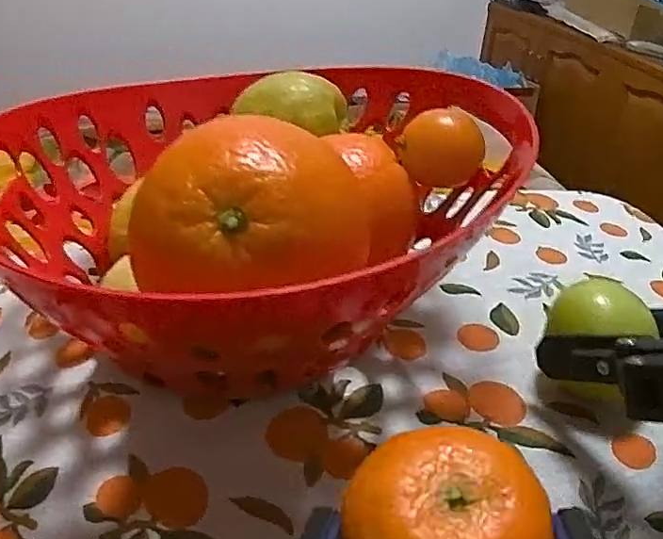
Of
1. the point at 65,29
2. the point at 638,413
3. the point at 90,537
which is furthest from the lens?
the point at 65,29

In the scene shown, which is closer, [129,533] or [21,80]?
[129,533]

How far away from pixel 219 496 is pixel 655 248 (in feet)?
1.079

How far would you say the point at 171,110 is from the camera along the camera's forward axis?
0.324 m

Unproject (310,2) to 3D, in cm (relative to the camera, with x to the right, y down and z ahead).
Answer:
(-11.7, -98.6, 198.0)

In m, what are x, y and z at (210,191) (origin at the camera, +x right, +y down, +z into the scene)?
(-0.032, -0.021, 0.151)

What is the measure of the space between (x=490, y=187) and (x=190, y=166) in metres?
0.138

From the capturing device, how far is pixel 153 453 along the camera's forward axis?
0.210 m

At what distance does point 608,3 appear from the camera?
5.000 ft

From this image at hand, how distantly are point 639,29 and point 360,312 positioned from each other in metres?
1.741

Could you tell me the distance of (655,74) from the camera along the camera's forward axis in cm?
135.8

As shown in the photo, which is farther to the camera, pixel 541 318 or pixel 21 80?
pixel 21 80

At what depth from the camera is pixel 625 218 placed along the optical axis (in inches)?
15.68

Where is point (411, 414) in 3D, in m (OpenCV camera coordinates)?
(0.032, 0.059, 0.229)

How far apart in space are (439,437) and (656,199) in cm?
157.5

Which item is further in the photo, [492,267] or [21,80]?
[21,80]

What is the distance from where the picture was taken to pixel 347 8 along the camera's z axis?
2.031 meters

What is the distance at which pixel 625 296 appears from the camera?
0.218m

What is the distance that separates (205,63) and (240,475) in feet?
6.700

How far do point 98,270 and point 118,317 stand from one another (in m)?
0.145

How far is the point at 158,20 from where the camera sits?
1864 millimetres

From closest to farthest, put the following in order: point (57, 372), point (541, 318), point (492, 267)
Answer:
point (57, 372) → point (541, 318) → point (492, 267)

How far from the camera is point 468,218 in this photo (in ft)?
0.839
